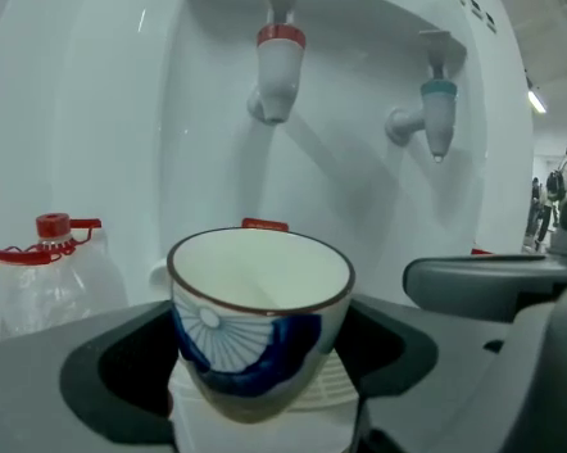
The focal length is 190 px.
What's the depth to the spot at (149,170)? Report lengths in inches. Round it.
approximately 4 in
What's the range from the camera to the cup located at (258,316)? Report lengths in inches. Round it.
approximately 3 in
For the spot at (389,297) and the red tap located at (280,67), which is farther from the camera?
the spot at (389,297)
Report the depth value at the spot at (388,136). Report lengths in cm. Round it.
approximately 14 cm
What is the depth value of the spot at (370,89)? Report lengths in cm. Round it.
approximately 12 cm
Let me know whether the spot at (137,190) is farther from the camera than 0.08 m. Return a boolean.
true
